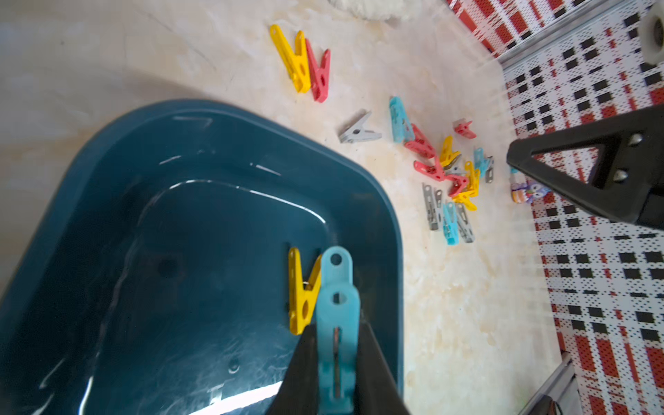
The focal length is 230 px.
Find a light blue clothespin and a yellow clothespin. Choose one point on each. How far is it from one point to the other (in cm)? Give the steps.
Light blue clothespin: at (337, 304), depth: about 8.4 cm
Yellow clothespin: at (296, 62), depth: about 20.4 cm
Offset across the image: about 15.5 cm
Depth offset = 20.4 - 8.4 = 12.0 cm
Total distance = sqrt(offset across the image^2 + depth offset^2) = sqrt(15.5^2 + 12.0^2) = 19.6 cm
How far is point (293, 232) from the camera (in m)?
0.181
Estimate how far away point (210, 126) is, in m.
0.109
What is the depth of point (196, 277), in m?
0.140
